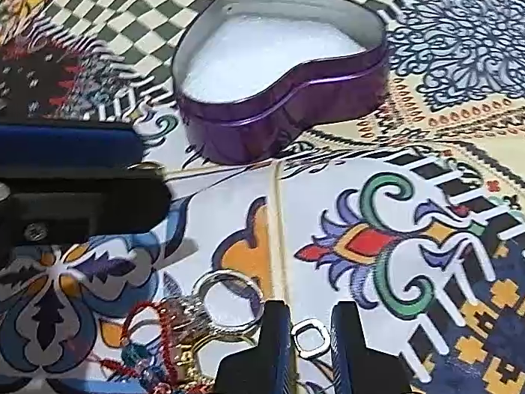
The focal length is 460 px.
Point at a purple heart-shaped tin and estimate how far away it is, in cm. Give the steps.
Location: (339, 88)
Edge pixels: (172, 76), (386, 76)
Span in pixels = 386 - 172 = 214 px
Physical span ≈ 9.4 cm
Distance from the camera = focal length * physical span / span in pixels = 460 * 9.4 / 214 = 20.2 cm
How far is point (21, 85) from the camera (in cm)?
24.3
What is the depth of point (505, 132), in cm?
17.0
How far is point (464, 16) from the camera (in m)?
0.237
